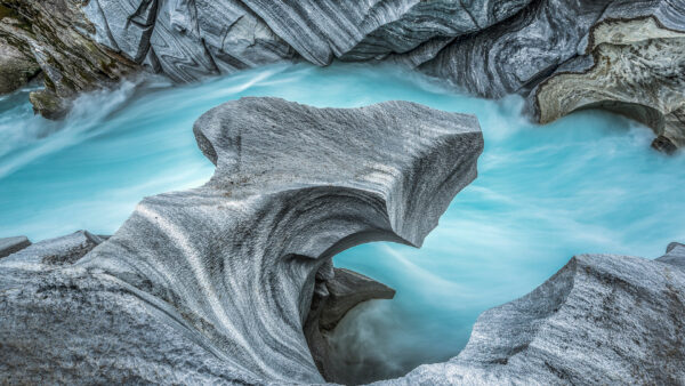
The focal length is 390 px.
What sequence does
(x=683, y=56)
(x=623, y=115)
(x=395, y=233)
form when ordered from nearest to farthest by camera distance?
1. (x=395, y=233)
2. (x=683, y=56)
3. (x=623, y=115)

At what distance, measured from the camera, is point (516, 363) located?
194 centimetres

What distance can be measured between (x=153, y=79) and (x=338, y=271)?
5364 mm

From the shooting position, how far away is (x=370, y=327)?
442 centimetres

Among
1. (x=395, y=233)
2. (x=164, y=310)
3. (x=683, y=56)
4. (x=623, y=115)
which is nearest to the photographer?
(x=164, y=310)

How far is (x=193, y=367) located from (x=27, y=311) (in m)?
0.77

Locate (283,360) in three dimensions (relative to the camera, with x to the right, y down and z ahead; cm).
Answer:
(-37, 104, 243)

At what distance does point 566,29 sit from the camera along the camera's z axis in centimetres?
509

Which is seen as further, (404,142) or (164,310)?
(404,142)

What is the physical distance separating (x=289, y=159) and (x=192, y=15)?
4516 mm

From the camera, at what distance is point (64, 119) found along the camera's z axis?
7.25m

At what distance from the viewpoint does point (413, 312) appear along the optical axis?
4.53 m

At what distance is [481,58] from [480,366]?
4.94m

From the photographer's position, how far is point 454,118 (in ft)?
11.3

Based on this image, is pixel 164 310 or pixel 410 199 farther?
pixel 410 199

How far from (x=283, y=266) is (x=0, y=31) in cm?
800

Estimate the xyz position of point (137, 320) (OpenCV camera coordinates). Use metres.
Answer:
(-0.94, 0.58, 1.78)

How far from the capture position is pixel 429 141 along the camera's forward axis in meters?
3.20

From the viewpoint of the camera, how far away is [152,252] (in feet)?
7.31

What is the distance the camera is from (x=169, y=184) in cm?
584

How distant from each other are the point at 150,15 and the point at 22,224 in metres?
3.79

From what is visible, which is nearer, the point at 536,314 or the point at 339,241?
the point at 536,314

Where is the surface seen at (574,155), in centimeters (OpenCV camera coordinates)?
(340, -54, 570)
